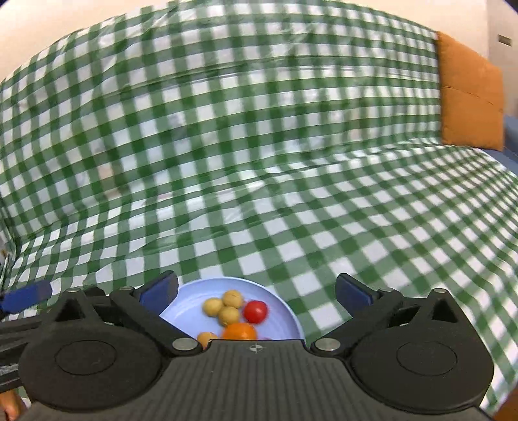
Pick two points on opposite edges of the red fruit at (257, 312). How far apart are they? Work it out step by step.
Actual span ≈ 2.8 cm
Edge pixels: (243, 310), (267, 314)
Span in pixels = √((267 − 243)² + (314 − 310)²) = 24 px
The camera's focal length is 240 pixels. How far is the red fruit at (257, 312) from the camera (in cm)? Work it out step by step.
Distance from the camera = focal length × actual span / span in pixels = 240 × 2.8 / 24 = 28.0 cm
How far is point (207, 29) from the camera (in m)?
0.383
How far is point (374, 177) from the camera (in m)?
0.497
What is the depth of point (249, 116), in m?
0.486
